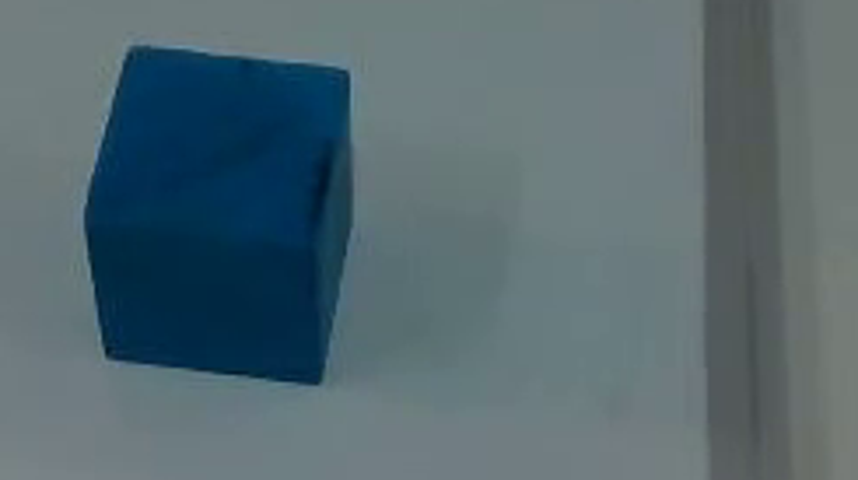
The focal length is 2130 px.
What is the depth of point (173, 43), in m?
0.535
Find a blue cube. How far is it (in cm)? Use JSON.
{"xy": [218, 197], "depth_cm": 43.2}
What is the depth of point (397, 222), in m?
0.495
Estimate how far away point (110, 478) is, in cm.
45.4
